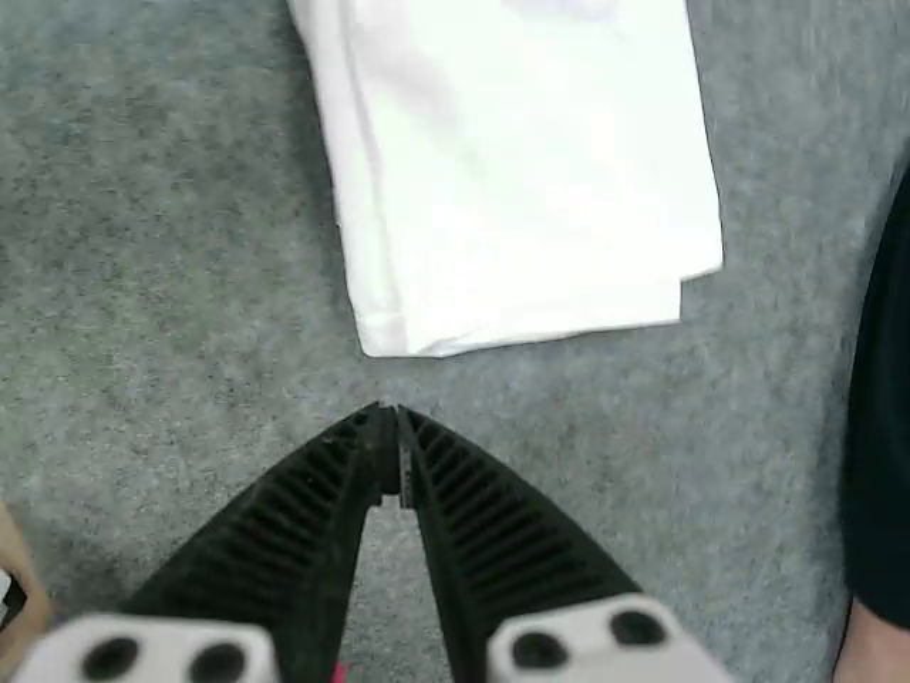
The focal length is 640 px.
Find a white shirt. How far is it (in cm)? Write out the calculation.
Position in the image: (512, 171)
Edges: (333, 183), (704, 128)
Size in pixels = sqrt((704 - 333)^2 + (183 - 128)^2) = 375 px
True size ≈ 15.7 cm
Distance = focal length * true size / size in pixels = 640 * 15.7 / 375 = 26.8 cm
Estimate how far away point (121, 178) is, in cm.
22.7
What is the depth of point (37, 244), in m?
0.227
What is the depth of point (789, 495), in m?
0.345
